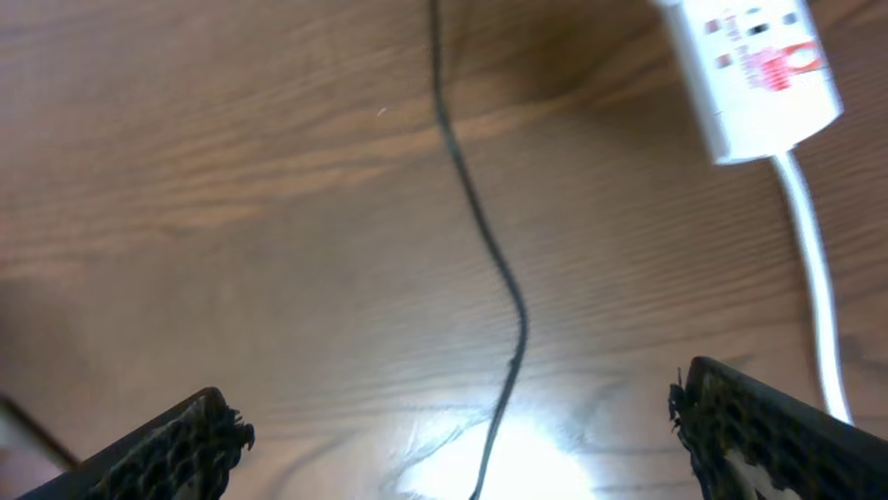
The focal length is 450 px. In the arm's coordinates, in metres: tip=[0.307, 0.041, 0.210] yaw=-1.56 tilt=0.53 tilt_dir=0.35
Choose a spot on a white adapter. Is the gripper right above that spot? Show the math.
White adapter: pixel (747, 42)
Spot straight below the gripper: (501, 320)
Error right in the picture ≈ 0.146 m
Error up in the picture ≈ 0.167 m
Picture right, in the arm's axes = (cos(yaw), sin(yaw)) = (cos(-1.56), sin(-1.56)) = (0.011, -1.000)
Picture up, in the arm's axes = (-sin(yaw), cos(yaw)) = (1.000, 0.011)
Move = error right × picture right + error up × picture up = 0.146 × (0.011, -1.000) + 0.167 × (1.000, 0.011) = (0.169, -0.144) m
Goal = tip + move = (0.307, 0.041) + (0.169, -0.144) = (0.476, -0.103) m
Length of the move = √(0.169² + (-0.144)²) = 0.222 m
Lined up (within 0.02 m)? 0.222 ≥ 0.02, so no
